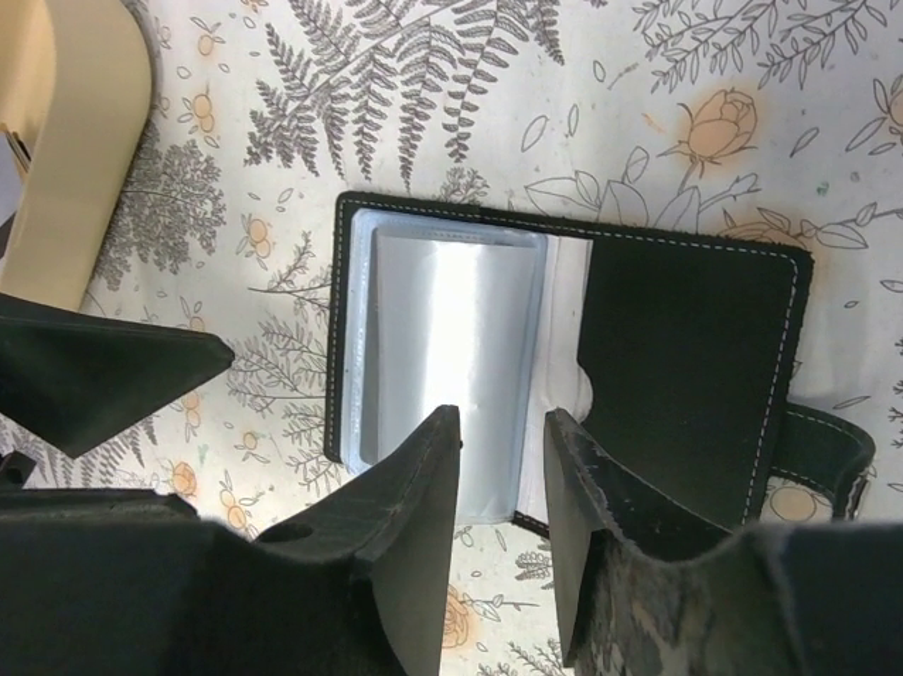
Panning which way, left or right, would bring the beige dish at (33, 64) through the centre of the view before it exits? Answer in JSON.
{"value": "left"}
Where should a robot be, right or left of the beige dish at (33, 64), to pull it away from the side edge of the picture it's nearest? Answer in JSON.
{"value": "right"}
